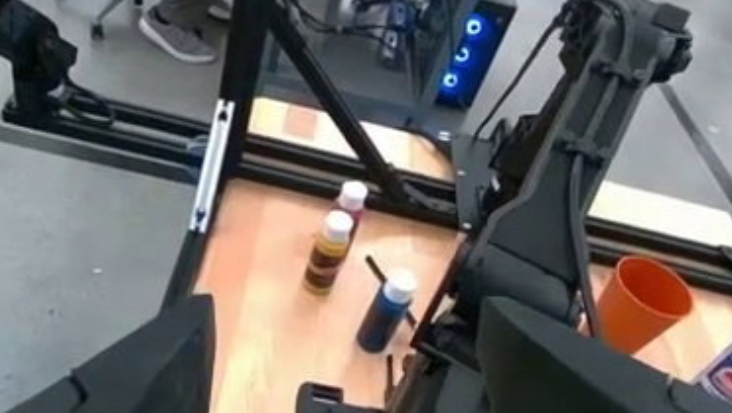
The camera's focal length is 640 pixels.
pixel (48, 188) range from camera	180 cm.
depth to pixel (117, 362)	8 cm.
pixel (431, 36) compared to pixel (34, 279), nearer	Pixel (34, 279).
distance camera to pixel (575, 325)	38 cm.
